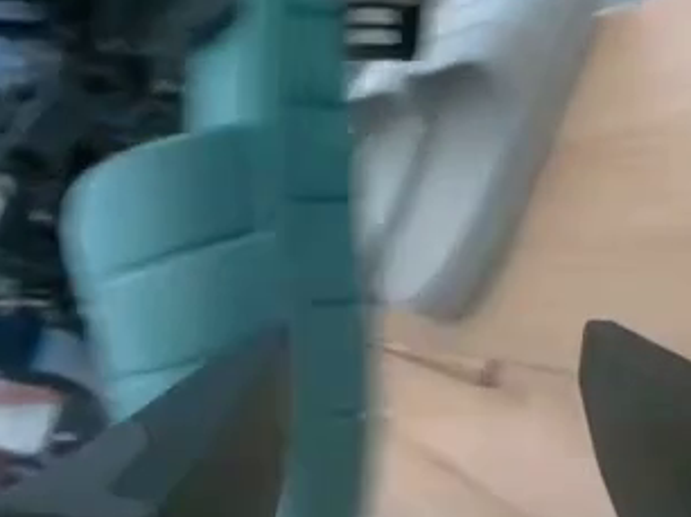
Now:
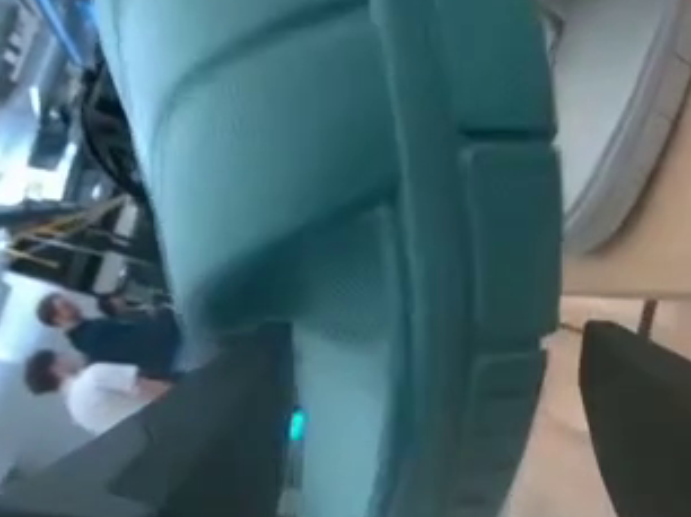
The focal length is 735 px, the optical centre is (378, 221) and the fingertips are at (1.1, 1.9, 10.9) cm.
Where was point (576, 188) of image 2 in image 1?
[435, 263]
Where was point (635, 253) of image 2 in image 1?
[482, 323]
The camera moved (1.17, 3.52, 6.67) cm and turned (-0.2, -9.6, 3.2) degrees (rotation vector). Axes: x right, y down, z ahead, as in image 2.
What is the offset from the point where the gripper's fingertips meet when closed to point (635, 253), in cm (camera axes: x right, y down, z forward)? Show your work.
Same point in image 1: (482, 323)
Lens distortion: small
Corrected for the turn = (482, 323) rotated by (0.2, 9.6, -3.2) degrees = (618, 315)
Shift in y = 315 − 253 = 62 px
Pixels from centre = 315 − 221 = 94 px
Depth = (focal length × move down − pixels from centre × move ahead) / shift = (735 × 3.52 − 94 × 6.67) / 62 = (2587.2 − 626.98) / 62 = 1960.22 / 62 = 31.6 cm
Right of the camera = (x − centre x) × depth / focal length = (635 − 378) × 31.6 / 735 = 11.0 cm
Down from the camera = (y − centre y) × depth / focal length = (253 − 221) × 31.6 / 735 = 1.4 cm
Offset = (right, down, depth) − fingertips = (11.0, 1.4, 31.6) − (1.1, 1.9, 10.9) = (9.9, -0.5, 20.7) cm
Between the fingers? no
